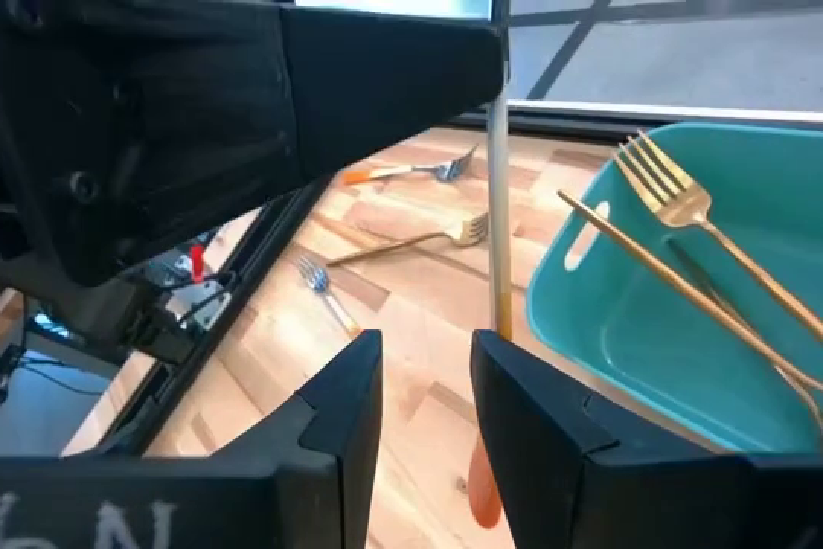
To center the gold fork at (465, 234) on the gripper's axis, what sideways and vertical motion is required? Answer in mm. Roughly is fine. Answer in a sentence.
It's 54 millimetres right and 66 millimetres down in the gripper's frame.
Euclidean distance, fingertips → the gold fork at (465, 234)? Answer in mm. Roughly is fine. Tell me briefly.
Approximately 337 millimetres.
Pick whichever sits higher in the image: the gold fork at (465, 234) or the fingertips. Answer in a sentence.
In the image, the gold fork at (465, 234) appears higher than the fingertips.
